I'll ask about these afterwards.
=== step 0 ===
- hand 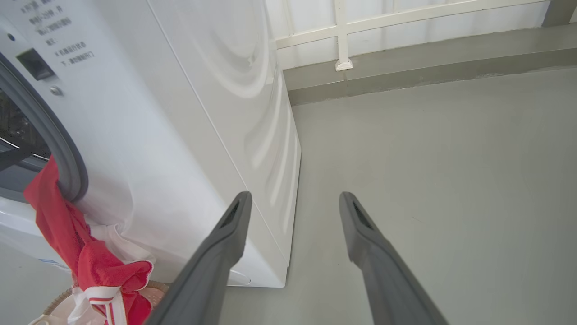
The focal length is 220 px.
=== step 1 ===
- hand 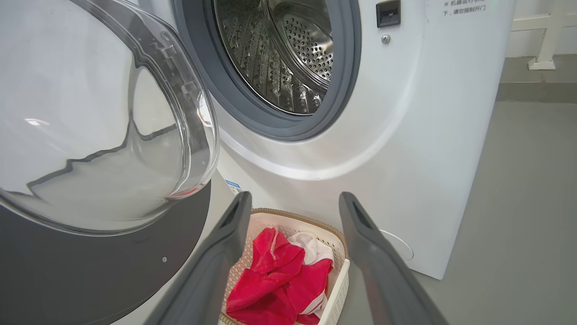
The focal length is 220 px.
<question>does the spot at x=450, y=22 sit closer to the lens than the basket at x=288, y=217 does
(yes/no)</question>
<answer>Yes.</answer>
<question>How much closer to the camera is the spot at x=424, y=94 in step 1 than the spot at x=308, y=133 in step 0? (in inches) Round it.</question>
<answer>23 in.</answer>
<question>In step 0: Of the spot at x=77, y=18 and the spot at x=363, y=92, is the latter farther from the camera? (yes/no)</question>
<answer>Yes.</answer>
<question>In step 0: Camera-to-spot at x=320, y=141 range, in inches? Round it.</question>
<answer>About 30 in.</answer>
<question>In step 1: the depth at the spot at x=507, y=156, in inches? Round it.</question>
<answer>About 24 in.</answer>
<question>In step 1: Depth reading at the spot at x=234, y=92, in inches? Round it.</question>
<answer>About 19 in.</answer>
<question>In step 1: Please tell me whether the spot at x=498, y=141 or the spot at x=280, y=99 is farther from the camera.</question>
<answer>The spot at x=498, y=141.</answer>
